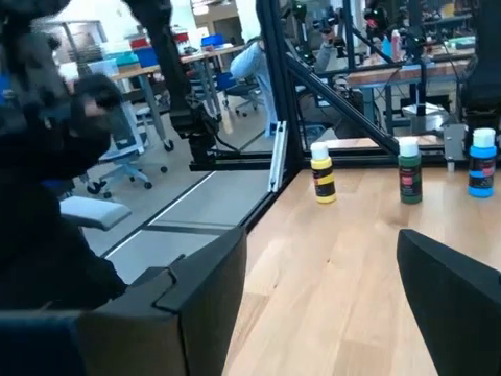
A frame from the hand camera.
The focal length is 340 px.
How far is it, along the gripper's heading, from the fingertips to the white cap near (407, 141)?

396 mm

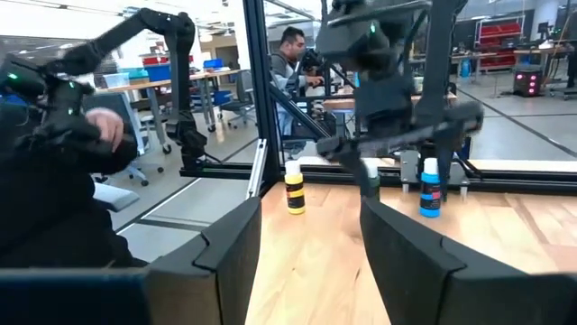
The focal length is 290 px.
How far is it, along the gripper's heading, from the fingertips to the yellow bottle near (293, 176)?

399 mm

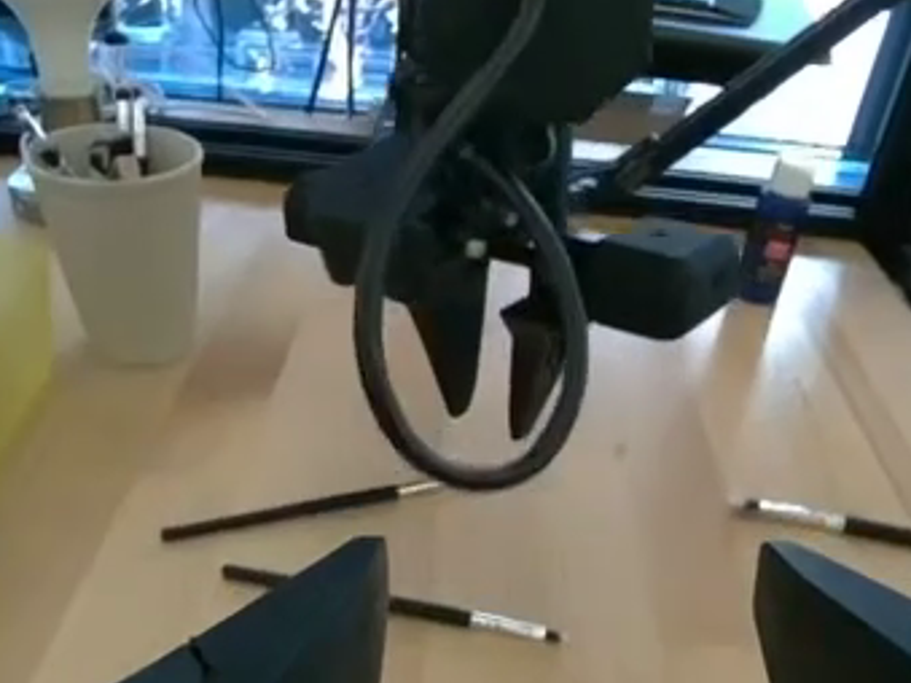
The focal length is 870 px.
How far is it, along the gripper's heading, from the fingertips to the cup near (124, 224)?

325 mm

